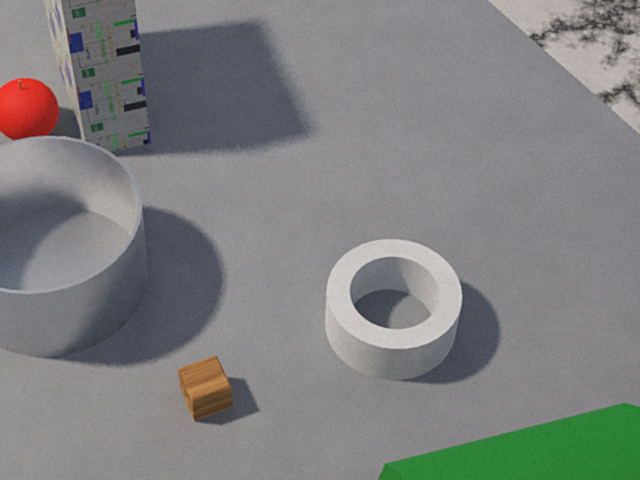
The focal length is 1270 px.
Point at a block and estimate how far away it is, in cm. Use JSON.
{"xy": [205, 387], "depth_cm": 102.9}
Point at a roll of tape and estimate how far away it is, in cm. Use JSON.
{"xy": [400, 275], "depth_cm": 111.9}
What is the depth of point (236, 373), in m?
1.077
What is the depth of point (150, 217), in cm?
118.0
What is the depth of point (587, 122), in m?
1.271
